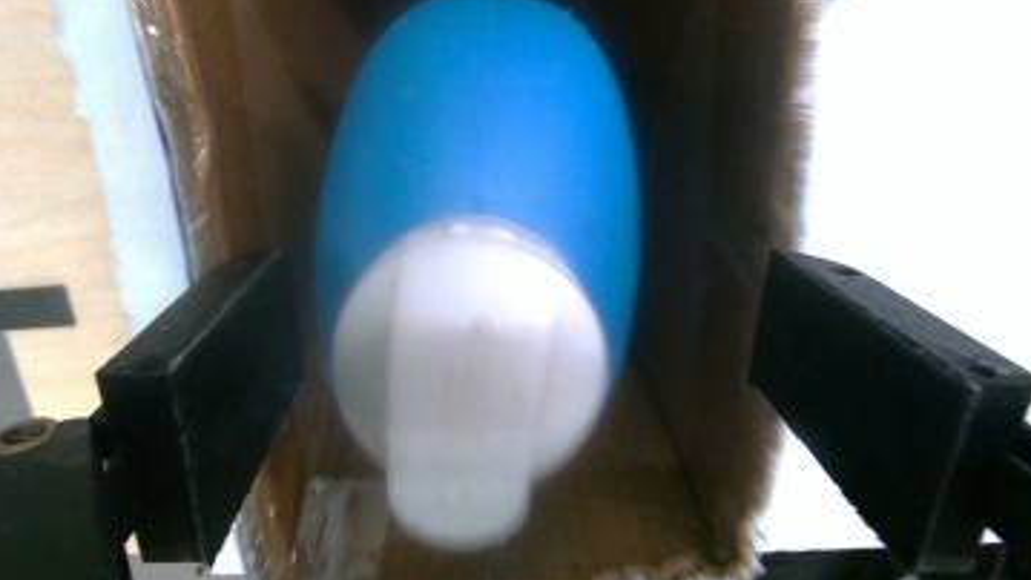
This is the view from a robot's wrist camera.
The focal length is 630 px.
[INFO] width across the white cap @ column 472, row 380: 3.6 cm.
